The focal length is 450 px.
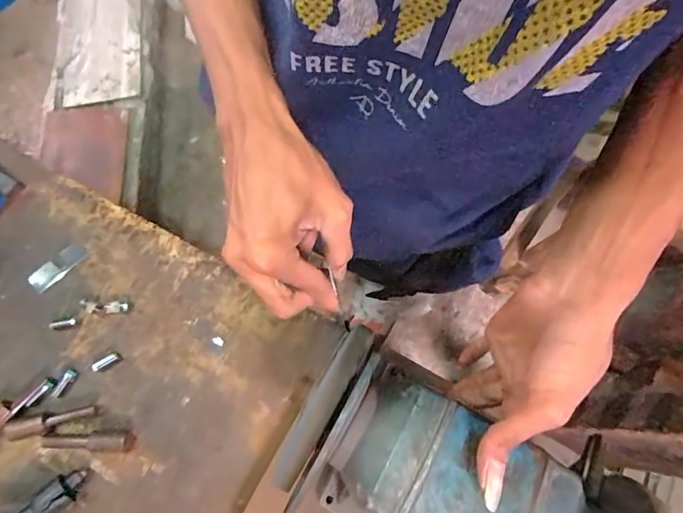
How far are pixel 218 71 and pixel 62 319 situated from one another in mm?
323

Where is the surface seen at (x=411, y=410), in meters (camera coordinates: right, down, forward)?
(0.043, 0.097, 0.283)

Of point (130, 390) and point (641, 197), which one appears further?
point (130, 390)

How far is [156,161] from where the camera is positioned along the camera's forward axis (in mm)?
1325

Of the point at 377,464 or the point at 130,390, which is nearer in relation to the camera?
the point at 377,464

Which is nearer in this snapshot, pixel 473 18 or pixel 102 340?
pixel 473 18

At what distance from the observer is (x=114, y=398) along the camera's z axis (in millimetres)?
434

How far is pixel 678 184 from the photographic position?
10.51 inches

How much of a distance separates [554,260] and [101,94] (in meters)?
1.452

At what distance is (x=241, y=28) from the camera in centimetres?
28.0

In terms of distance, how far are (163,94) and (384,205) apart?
129.2 centimetres

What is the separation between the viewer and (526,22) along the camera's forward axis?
0.623ft

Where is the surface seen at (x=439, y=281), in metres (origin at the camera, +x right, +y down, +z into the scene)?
(0.090, 0.023, 0.421)

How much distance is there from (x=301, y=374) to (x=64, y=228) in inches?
12.32

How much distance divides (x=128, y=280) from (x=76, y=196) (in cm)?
13.0

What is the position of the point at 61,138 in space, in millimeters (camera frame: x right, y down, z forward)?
(-798, -335, 1242)

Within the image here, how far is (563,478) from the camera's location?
0.900ft

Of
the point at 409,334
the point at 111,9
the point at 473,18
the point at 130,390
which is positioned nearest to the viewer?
the point at 473,18

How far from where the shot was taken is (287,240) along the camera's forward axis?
26.1 centimetres

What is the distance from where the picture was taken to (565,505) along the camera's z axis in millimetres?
268

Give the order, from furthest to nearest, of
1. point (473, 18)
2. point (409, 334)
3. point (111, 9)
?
point (111, 9) → point (409, 334) → point (473, 18)

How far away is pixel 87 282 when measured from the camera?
46.9 cm

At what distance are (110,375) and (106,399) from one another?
0.076ft
